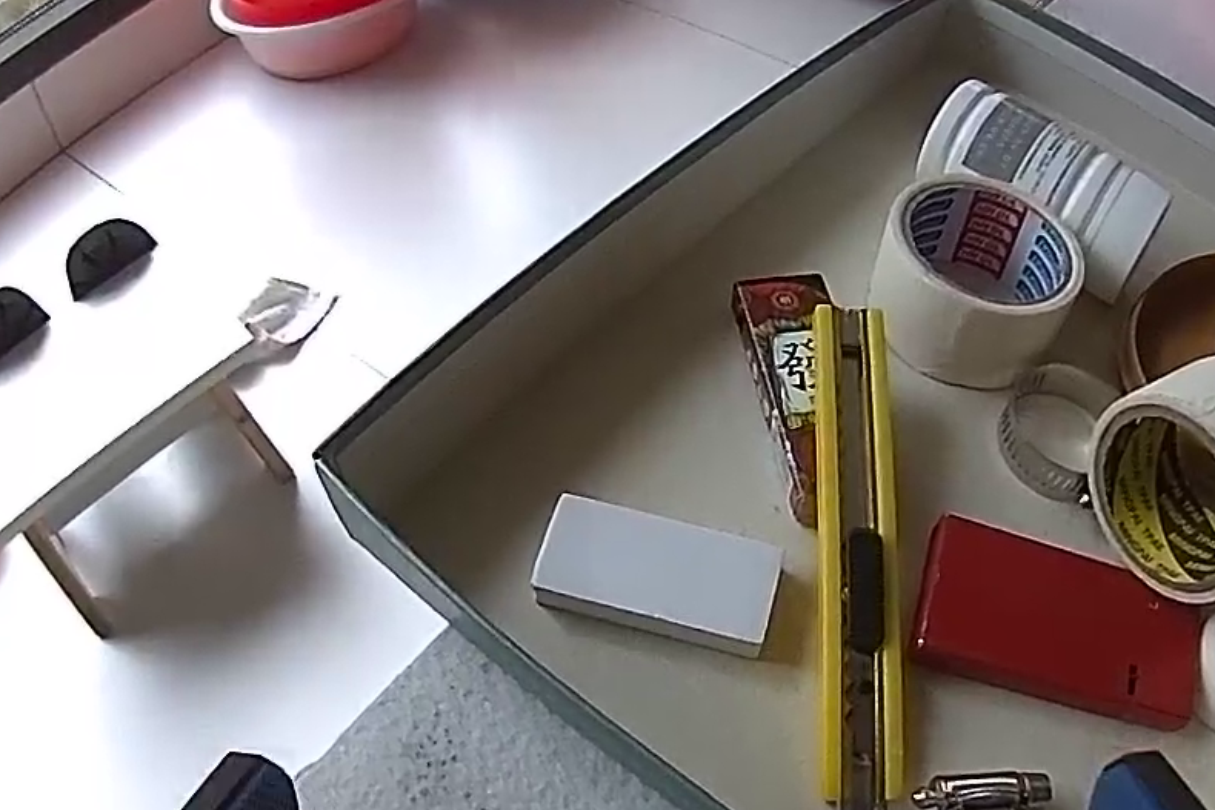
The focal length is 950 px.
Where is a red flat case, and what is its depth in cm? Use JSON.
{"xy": [1052, 620], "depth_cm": 19.2}
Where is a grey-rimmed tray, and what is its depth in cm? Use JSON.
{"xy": [623, 211], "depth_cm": 22.1}
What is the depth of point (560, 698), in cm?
16.3
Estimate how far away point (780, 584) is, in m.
0.204
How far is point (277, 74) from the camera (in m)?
1.159
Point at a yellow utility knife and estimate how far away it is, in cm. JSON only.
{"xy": [860, 552], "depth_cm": 19.3}
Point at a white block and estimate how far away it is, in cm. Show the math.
Location: (657, 574)
Edge pixels: (541, 546), (773, 603)
Apparent span = √((773 - 541)² + (603 - 546)²) = 239 px
Real span ≈ 5.0 cm
Depth = focal length · real span / apparent span = 950 · 5.0 / 239 = 19.9 cm
